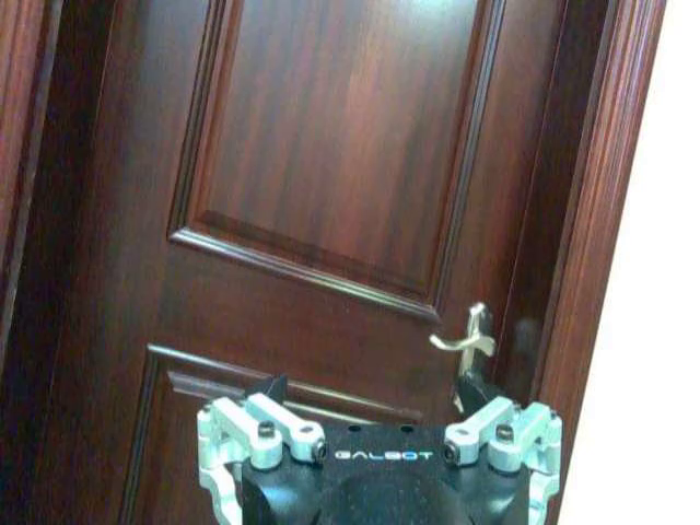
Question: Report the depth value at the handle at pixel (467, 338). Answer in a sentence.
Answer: It's about 638 mm away.

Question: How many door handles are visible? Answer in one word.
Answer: One

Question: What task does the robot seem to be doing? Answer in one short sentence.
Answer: It seems to be approaching a door to open it.

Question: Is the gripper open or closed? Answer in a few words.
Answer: The gripper is open.

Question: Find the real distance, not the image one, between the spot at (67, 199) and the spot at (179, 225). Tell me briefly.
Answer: Just about 144 mm.

